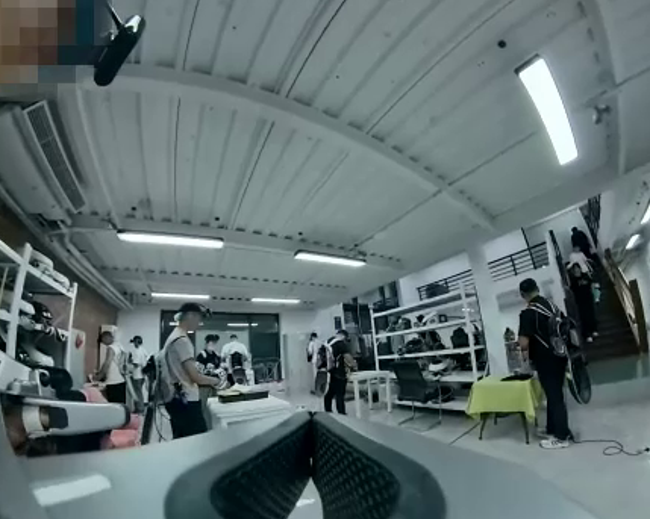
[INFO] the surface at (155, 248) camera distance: 350cm
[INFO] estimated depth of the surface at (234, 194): 263cm
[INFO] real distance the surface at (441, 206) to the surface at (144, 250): 487cm
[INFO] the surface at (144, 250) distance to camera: 346cm
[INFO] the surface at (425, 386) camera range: 273cm
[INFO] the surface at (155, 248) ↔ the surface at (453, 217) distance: 499cm
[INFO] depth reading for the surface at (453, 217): 345cm
